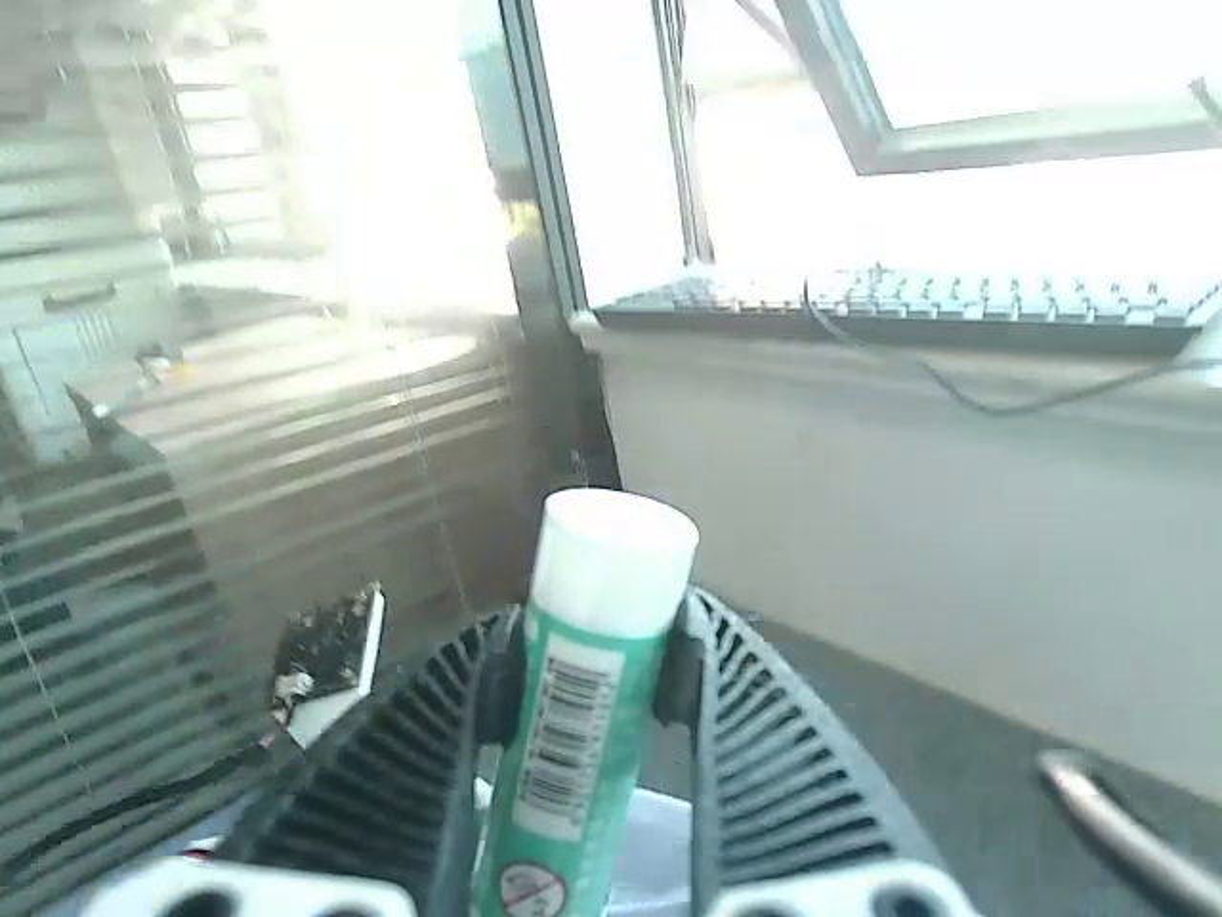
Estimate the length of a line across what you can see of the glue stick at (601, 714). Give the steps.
Physical span ≈ 1.8 cm
Edges: (522, 698), (646, 724)
Apparent span = √((646 - 522)² + (724 - 698)²) = 127 px
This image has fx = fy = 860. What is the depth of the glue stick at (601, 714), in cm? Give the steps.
Depth = focal length · physical span / apparent span = 860 · 1.8 / 127 = 12.2 cm
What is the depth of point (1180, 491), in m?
0.465
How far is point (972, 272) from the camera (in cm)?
56.6
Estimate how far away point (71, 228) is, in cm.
56.5
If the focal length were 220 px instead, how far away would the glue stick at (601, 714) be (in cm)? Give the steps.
Depth = focal length · physical span / apparent span = 220 · 1.8 / 127 = 3.1 cm
